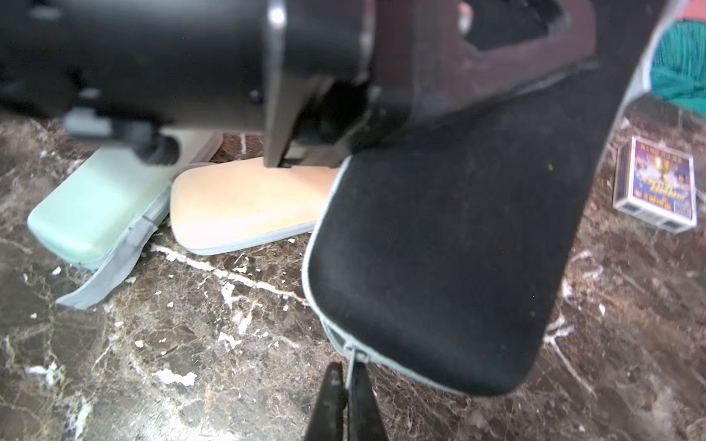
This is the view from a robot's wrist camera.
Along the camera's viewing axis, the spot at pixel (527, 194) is 3.6 in out.
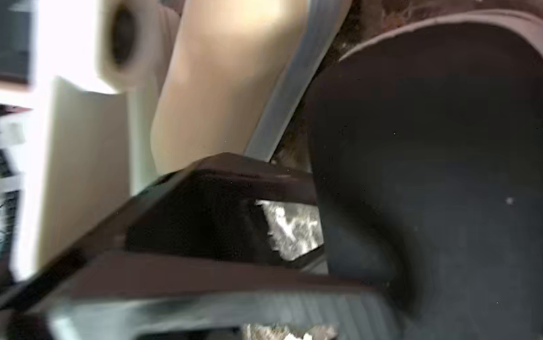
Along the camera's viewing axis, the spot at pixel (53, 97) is 5.3 in out.
